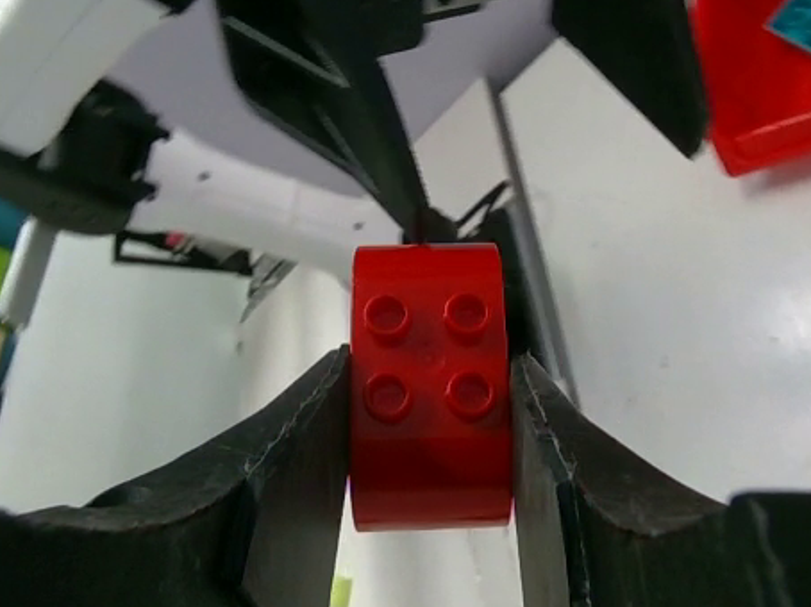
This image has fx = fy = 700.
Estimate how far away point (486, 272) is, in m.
0.15
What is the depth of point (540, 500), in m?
0.08
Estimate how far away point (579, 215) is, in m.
0.64
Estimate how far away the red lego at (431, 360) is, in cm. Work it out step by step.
Actual span ≈ 5.7 cm
Opposite edges: (431, 247), (431, 527)
Apparent span = 527 - 247 = 280 px
Depth = focal length × actual span / apparent span = 700 × 5.7 / 280 = 14.2 cm
